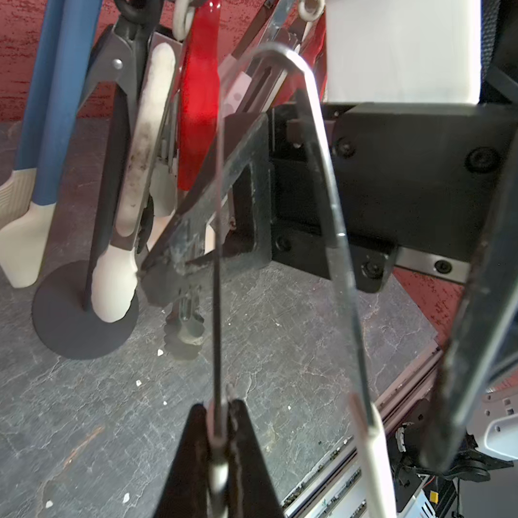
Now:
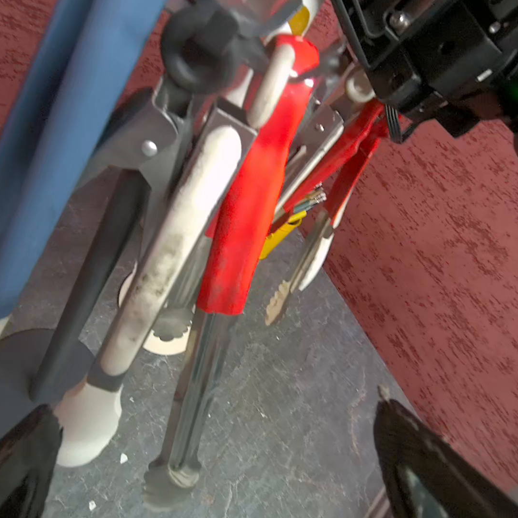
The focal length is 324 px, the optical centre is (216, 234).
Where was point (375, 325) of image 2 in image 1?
hidden
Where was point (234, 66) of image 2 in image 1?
[154, 0]
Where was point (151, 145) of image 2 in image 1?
[118, 62]
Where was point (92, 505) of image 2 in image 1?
[139, 383]
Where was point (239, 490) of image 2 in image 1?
[257, 379]
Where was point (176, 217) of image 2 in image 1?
[143, 110]
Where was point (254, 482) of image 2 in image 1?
[271, 374]
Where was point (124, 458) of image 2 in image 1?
[160, 352]
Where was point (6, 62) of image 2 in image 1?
[28, 43]
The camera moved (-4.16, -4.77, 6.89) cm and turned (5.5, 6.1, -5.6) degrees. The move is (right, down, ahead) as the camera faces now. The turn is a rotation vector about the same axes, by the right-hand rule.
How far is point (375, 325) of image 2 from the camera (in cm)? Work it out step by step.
In image 1: hidden, so can't triangulate
Depth by eye ≈ 78.9 cm
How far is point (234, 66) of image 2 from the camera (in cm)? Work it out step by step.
In image 1: (154, 0)
Lens distortion: small, but non-square pixels can throw off triangulation
Depth by eye ≈ 9.6 cm
